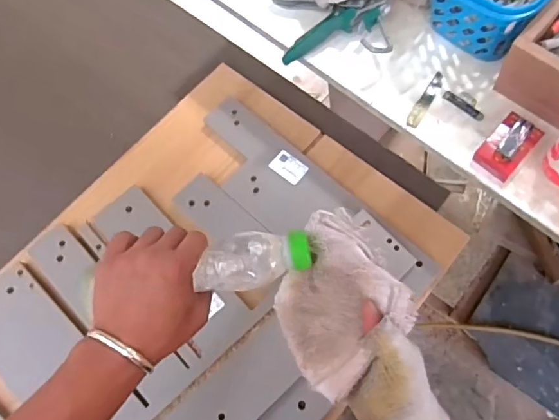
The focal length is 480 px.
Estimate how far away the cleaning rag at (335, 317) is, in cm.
50.5
